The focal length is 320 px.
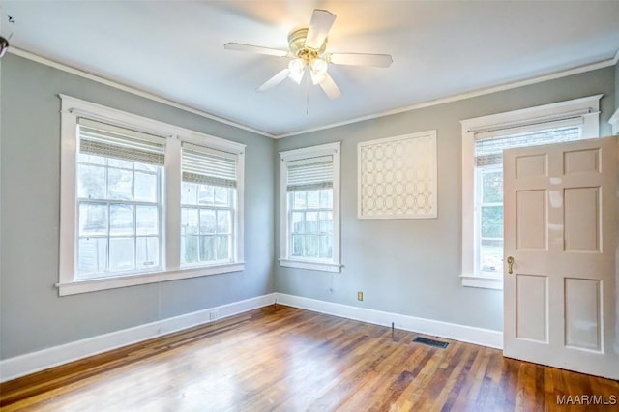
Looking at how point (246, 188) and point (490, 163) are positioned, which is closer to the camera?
point (490, 163)

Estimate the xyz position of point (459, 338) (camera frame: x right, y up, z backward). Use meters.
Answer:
(1.69, -1.49, -3.59)

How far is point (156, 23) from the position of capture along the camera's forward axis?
7.81 ft

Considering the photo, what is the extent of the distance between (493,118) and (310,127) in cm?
248

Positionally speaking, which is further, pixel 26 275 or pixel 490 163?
pixel 490 163

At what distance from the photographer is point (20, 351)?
273 cm

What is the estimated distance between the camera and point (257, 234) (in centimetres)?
508

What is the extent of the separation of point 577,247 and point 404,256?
66.9 inches

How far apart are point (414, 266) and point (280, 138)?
117 inches

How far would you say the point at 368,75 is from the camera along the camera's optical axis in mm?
3188

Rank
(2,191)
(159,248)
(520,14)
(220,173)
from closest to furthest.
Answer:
1. (520,14)
2. (2,191)
3. (159,248)
4. (220,173)

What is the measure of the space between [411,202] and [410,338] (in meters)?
1.61

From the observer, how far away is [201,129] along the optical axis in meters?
4.29

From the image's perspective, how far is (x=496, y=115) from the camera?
345cm

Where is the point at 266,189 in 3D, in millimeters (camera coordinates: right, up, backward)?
(-710, 279, -5254)

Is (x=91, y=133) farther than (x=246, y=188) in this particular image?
No

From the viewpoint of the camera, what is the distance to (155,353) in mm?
3209

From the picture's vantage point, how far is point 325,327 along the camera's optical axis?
4.07m

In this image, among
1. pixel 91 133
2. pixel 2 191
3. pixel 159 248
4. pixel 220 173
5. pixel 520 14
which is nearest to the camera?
pixel 520 14

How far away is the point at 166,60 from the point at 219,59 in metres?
0.49

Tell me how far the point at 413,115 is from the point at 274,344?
320 centimetres

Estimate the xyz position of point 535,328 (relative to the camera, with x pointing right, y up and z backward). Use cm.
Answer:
(214, -116, -303)

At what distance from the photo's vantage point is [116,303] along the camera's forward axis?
3.36 meters
